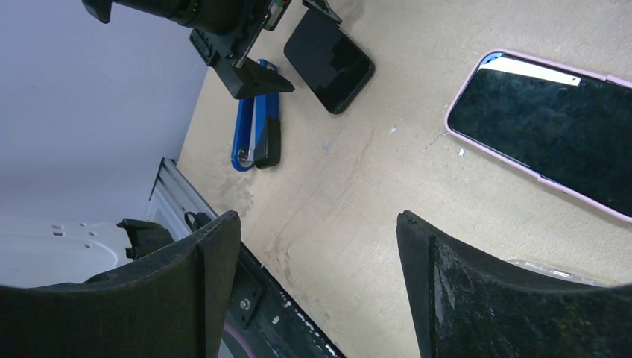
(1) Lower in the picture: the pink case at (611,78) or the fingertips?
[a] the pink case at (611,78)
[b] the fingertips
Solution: b
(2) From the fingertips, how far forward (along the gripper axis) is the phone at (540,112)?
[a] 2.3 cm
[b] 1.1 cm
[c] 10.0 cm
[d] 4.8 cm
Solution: c
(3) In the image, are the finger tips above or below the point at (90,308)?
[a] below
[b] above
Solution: b
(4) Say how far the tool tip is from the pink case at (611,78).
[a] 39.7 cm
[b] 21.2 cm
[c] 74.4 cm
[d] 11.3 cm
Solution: b
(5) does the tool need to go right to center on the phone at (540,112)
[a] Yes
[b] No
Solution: a
